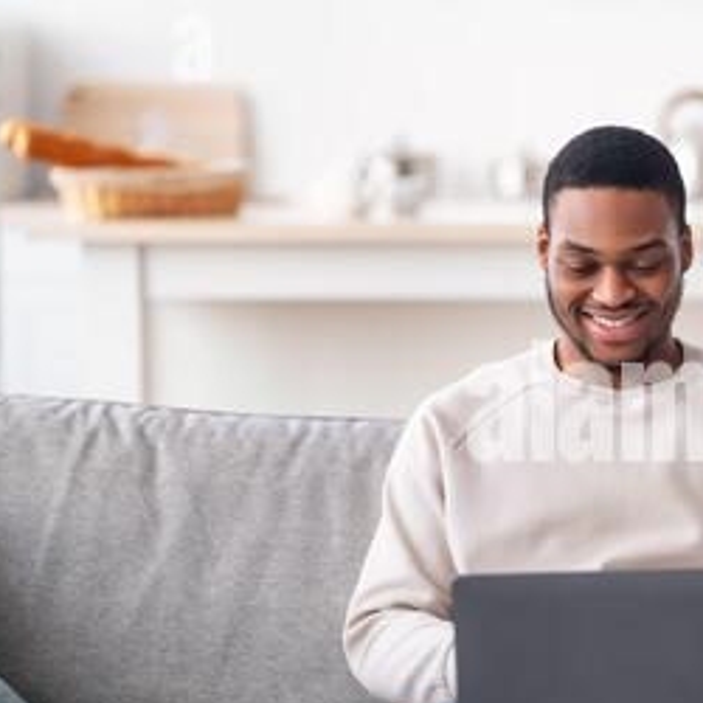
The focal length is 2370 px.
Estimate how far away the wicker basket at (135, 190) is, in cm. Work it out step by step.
Opposite edges: (56, 192), (246, 188)
Real size ≈ 35.2 cm
Size in the image = √((246 − 56)² + (192 − 188)²) = 190 px
Depth = focal length × real size / size in the image = 2370 × 35.2 / 190 = 439.1 cm
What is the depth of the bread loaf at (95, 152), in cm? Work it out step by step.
Opposite edges: (1, 124), (171, 167)
Real size ≈ 32.0 cm
Size in the image = √((171 − 1)² + (167 − 124)²) = 175 px
Depth = focal length × real size / size in the image = 2370 × 32.0 / 175 = 433.4 cm
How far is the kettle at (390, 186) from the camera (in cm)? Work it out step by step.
Opposite edges: (355, 181), (436, 181)
Real size ≈ 16.2 cm
Size in the image = 436 − 355 = 81 px
Depth = focal length × real size / size in the image = 2370 × 16.2 / 81 = 474.0 cm
